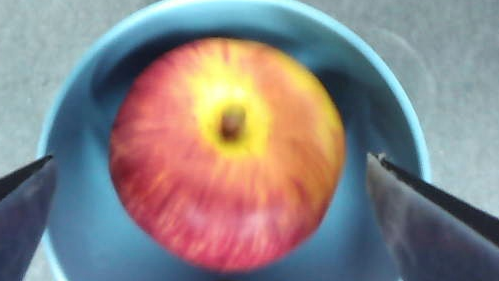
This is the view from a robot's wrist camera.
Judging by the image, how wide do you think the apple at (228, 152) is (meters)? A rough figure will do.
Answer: 0.07 m
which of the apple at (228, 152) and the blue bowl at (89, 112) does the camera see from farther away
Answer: the blue bowl
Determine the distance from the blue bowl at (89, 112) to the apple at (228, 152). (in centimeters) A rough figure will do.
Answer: 6 cm
